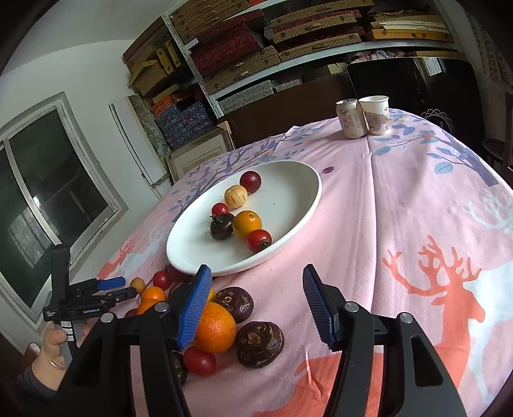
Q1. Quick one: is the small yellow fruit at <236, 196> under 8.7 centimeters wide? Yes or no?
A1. yes

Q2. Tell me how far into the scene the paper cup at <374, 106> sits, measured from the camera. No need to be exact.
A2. approximately 12 inches

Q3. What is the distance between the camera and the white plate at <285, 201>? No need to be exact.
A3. approximately 12 inches

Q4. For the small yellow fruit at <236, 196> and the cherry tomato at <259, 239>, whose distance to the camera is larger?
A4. the small yellow fruit

